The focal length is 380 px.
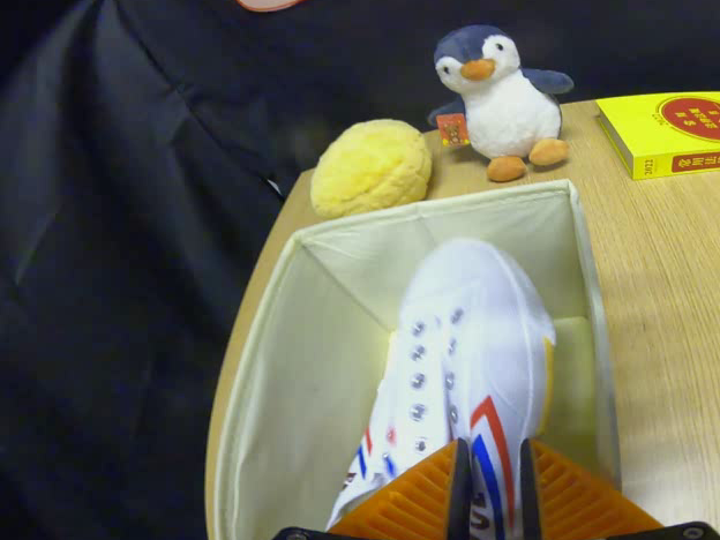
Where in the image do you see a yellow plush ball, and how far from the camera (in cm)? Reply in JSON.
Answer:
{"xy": [370, 167], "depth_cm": 44.0}

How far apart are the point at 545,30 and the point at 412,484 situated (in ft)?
2.40

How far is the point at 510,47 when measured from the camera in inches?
13.82

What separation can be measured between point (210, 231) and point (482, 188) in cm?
74.2

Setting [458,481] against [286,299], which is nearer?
[458,481]

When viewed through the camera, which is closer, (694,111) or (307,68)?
(694,111)

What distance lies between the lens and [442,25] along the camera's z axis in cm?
54.7

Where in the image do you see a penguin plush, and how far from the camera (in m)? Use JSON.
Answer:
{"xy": [500, 103], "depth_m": 0.393}

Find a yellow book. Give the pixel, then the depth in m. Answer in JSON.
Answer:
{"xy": [699, 134], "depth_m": 0.294}

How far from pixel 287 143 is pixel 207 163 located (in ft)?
0.73

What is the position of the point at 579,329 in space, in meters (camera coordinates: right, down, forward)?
(0.179, 0.056, 0.270)

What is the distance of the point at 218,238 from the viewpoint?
0.97 meters

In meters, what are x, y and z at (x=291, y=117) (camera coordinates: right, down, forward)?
(-0.195, -0.416, 0.851)

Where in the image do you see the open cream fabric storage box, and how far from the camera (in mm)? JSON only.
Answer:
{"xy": [284, 370], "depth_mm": 254}

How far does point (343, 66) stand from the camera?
69.3 centimetres

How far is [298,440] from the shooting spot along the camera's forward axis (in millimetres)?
241

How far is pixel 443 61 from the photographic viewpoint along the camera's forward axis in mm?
379

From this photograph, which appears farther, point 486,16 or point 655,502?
point 486,16

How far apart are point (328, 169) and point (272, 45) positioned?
491mm

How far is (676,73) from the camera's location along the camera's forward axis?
41.9cm

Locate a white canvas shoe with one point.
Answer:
(469, 347)

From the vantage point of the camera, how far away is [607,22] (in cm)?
41.2
